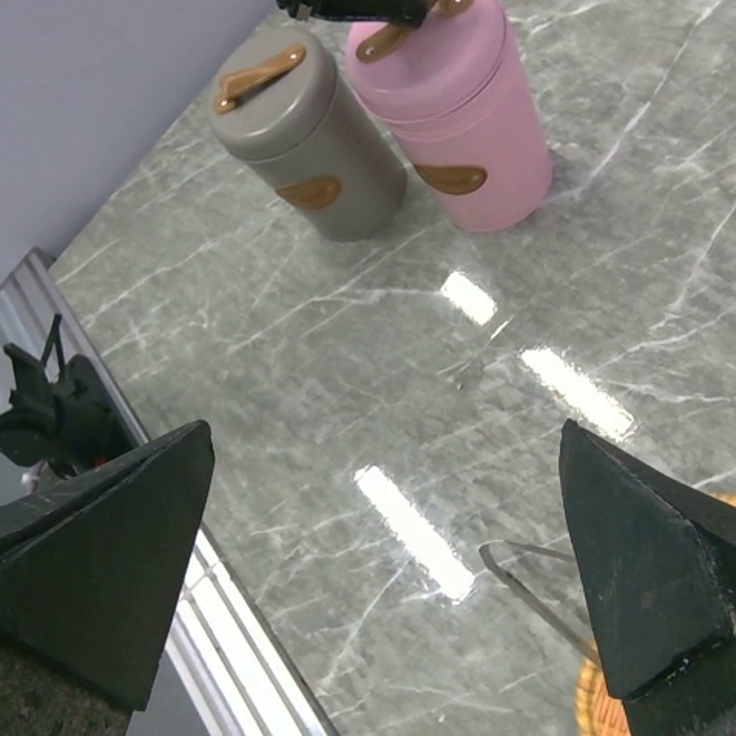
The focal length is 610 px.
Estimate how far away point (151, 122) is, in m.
0.758
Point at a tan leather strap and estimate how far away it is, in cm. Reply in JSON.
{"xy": [386, 40], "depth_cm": 38.3}
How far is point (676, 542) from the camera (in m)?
0.084
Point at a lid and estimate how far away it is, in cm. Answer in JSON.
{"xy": [280, 102], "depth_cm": 43.7}
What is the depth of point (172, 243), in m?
0.682
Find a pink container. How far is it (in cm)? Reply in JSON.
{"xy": [448, 91], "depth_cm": 38.0}
